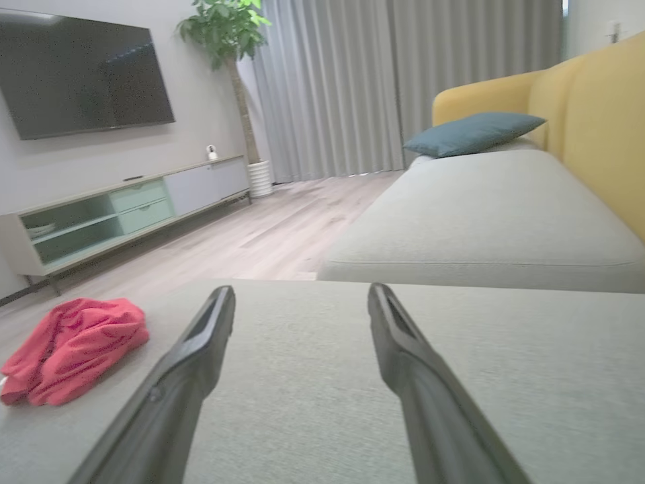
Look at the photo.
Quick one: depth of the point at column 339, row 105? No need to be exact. 148 in
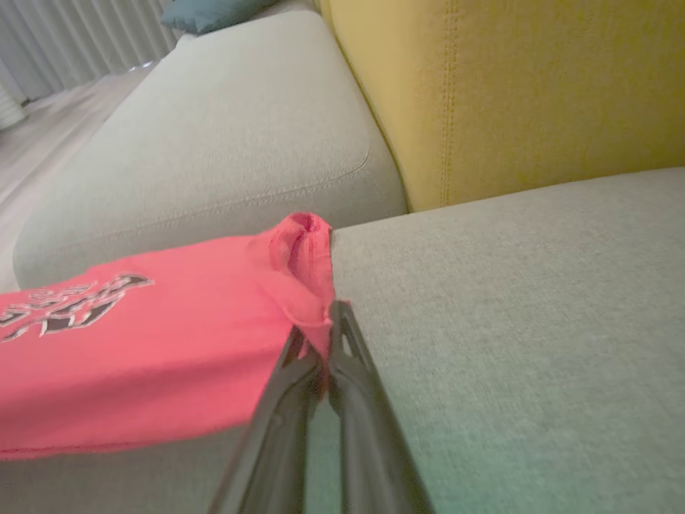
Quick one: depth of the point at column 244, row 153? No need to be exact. 18 in
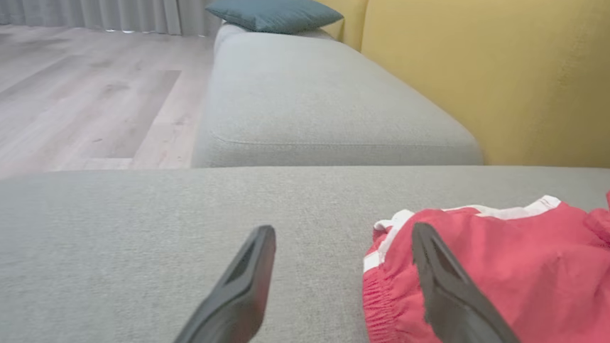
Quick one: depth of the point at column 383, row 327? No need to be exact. 7 in
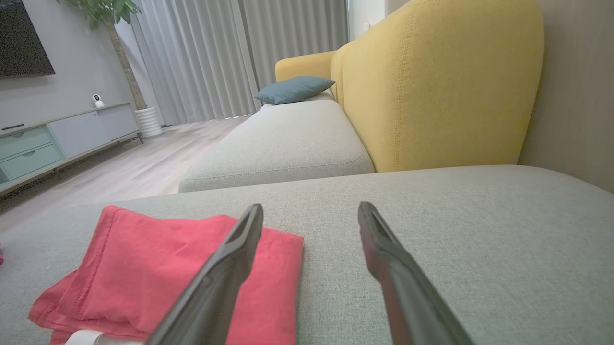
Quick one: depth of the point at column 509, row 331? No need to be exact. 6 in
